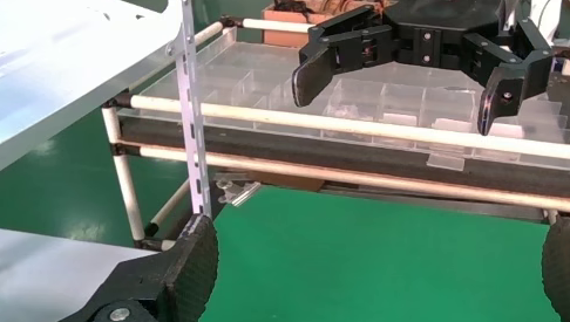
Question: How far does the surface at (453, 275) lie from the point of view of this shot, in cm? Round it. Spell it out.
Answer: sixty-eight centimetres

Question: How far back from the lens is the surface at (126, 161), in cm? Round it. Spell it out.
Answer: one hundred twenty-five centimetres

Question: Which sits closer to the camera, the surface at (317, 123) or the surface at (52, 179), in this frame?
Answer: the surface at (317, 123)

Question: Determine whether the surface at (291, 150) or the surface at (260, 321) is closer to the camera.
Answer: the surface at (260, 321)

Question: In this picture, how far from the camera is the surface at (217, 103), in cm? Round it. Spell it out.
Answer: one hundred nineteen centimetres

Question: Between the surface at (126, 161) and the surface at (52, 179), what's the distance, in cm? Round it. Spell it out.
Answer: one hundred forty-two centimetres

